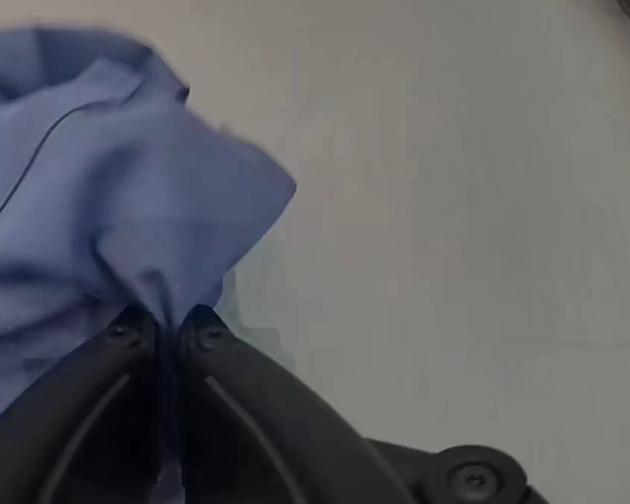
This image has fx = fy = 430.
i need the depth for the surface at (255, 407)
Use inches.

The depth is 3.1 inches.

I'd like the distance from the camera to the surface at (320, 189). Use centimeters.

It's 24.1 centimeters away.

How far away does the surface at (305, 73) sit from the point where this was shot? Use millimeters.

Depth: 271 millimeters.

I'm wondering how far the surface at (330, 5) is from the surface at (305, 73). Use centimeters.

Straight line: 9.3 centimeters.

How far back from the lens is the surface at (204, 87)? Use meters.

Somewhere near 0.237 meters.

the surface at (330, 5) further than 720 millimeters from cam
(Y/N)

N.

